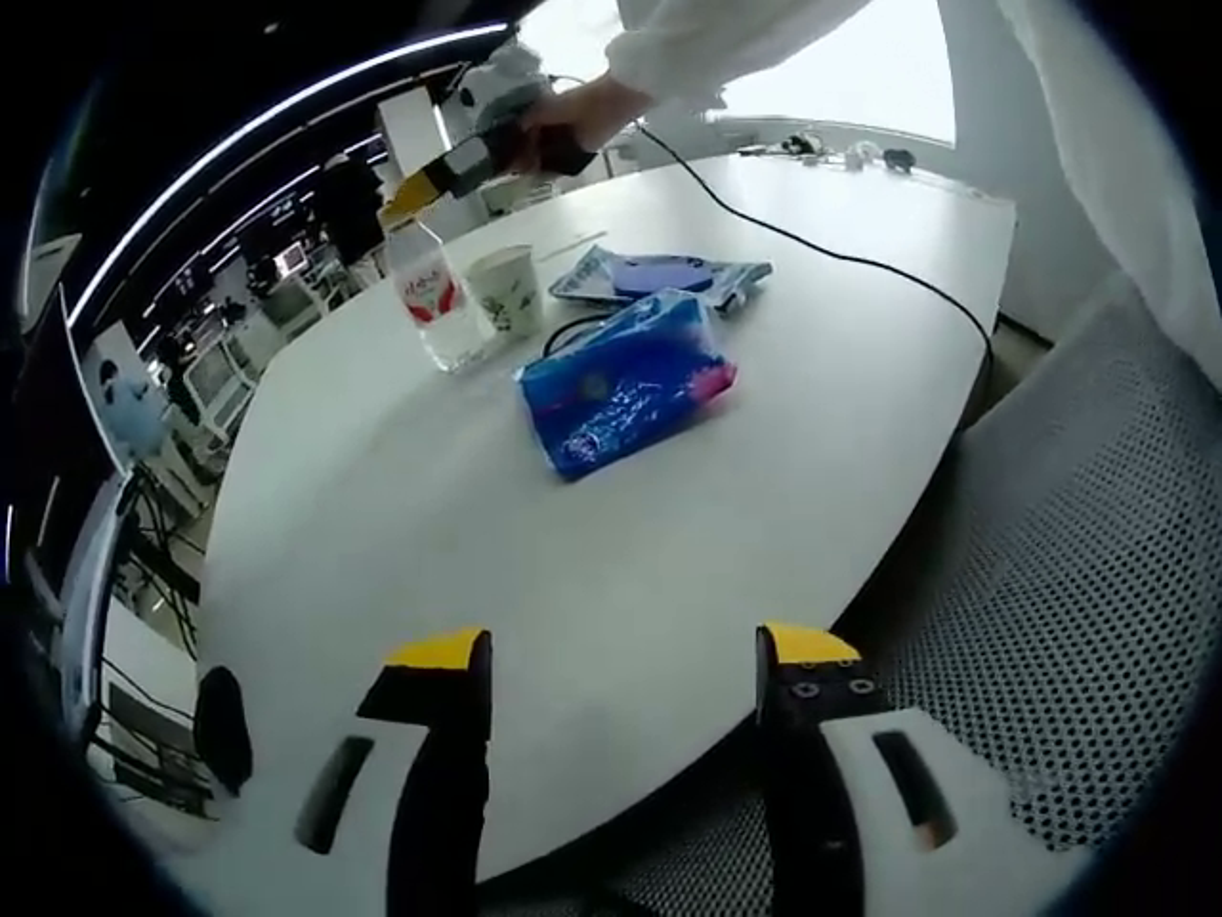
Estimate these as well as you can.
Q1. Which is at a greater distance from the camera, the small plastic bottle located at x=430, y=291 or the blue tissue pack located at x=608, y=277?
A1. the blue tissue pack

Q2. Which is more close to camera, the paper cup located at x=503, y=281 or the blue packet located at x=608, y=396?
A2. the blue packet

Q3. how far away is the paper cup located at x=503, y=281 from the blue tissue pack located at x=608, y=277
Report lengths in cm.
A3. 13.7 cm

